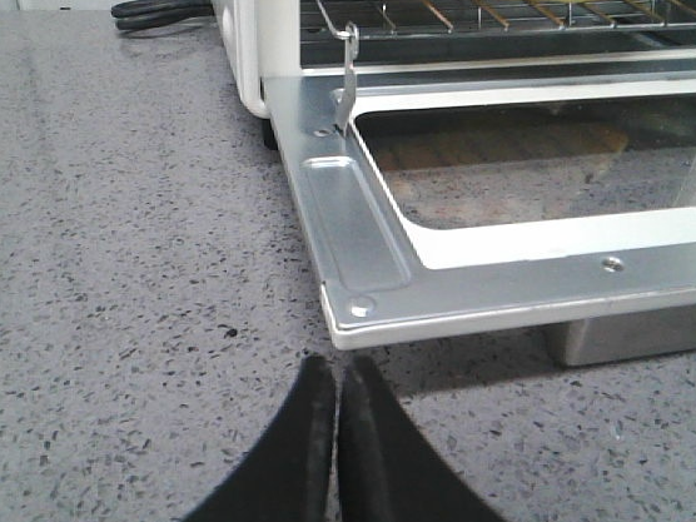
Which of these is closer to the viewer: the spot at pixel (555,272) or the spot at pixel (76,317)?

The spot at pixel (555,272) is the nearer one.

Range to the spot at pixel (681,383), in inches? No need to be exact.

Looks like 7 inches.

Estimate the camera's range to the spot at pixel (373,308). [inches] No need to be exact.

6 inches from the camera.

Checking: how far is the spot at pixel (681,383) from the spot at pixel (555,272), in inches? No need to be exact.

I get 2 inches.

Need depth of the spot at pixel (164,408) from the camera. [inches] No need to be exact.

Around 7 inches.

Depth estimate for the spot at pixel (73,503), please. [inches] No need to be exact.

6 inches from the camera.

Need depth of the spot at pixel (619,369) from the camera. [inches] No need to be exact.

About 8 inches.

